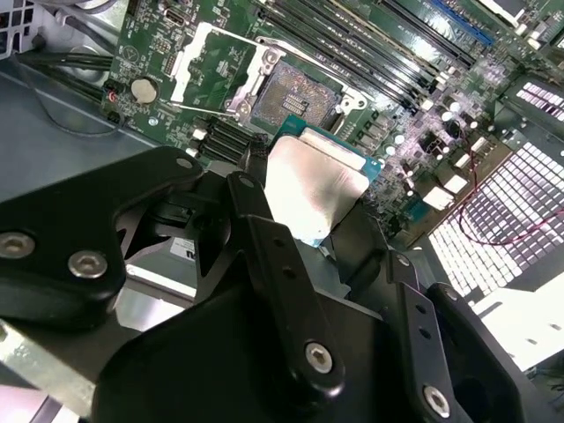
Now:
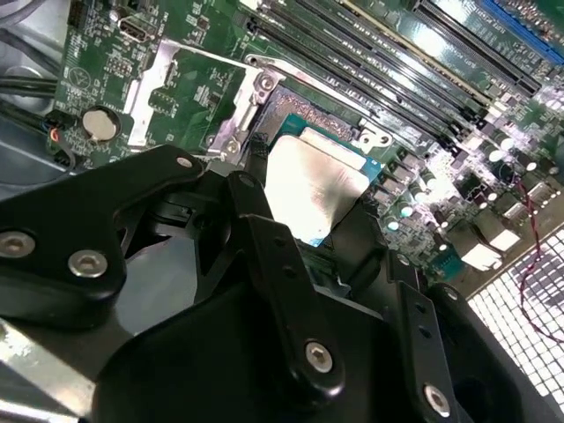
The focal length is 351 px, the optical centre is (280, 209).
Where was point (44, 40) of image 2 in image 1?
[104, 26]
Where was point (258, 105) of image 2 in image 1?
[265, 75]
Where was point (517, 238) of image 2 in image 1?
[465, 182]
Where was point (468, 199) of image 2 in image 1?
[427, 152]
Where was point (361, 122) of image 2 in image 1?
[343, 90]
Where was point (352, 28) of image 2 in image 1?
[334, 17]
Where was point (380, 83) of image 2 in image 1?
[356, 58]
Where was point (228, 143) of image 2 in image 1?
[241, 105]
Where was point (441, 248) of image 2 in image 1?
[409, 194]
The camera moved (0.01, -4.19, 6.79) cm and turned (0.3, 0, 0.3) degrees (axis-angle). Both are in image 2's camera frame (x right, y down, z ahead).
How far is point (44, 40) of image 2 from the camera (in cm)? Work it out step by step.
In image 1: (104, 26)
Lens distortion: small
Without the rotation = (104, 26) rotated by (-0.3, 0, -0.3) degrees = (104, 29)
Disparity in x = 104 − 44 = 60 px
Pixels from centre = 104 − 280 = -176 px
Depth = (focal length × move right − pixels from centre × move ahead) ÷ disparity = (351 × 0.01 − (-176) × 6.79) ÷ 60 = (3.51 − (-1195.04)) ÷ 60 = 1198.55 ÷ 60 = 20.0 cm
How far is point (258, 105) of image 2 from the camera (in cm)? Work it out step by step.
In image 1: (265, 75)
Lens distortion: small
Without the rotation = (265, 75) rotated by (-0.3, 0, -0.3) degrees = (264, 77)
Disparity in y = 77 − 105 = -28 px
Pixels from centre = 77 − 209 = -132 px
Depth = (focal length × move down − pixels from centre × move ahead) ÷ disparity = (351 × (-4.19) − (-132) × 6.79) ÷ (-28) = (-1470.69 − (-896.28)) ÷ (-28) = -574.41 ÷ (-28) = 20.5 cm
